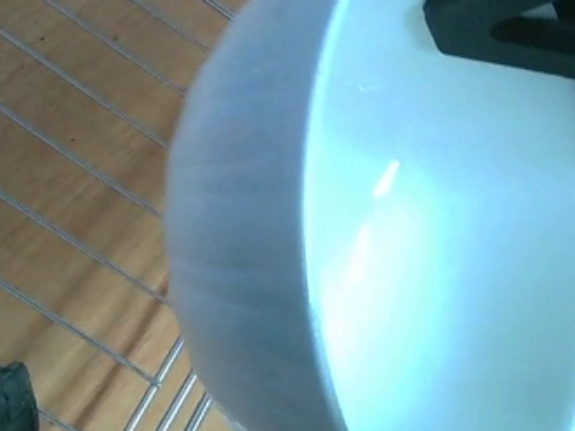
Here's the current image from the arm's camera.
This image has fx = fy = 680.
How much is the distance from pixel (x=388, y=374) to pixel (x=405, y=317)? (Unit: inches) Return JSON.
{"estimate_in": 0.6}
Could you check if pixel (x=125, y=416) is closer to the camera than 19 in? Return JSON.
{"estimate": true}
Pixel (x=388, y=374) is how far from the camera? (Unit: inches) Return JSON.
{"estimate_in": 6.4}
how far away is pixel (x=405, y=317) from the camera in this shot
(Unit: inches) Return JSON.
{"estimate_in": 6.7}
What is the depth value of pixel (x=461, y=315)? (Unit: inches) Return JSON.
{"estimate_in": 6.8}
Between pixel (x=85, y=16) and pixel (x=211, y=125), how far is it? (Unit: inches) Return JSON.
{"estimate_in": 10.7}
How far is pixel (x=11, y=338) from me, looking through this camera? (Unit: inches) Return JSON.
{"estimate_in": 10.5}
